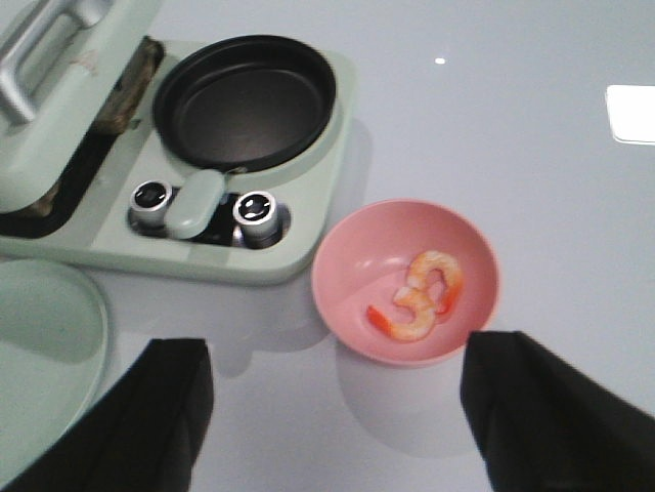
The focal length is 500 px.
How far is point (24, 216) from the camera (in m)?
0.413
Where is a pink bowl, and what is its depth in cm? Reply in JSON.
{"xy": [362, 260], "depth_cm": 41.0}
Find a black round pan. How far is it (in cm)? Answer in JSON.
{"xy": [247, 103], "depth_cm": 47.6}
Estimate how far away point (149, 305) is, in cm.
42.7
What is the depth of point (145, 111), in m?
0.477
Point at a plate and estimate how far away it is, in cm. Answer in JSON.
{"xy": [53, 312], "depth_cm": 42.4}
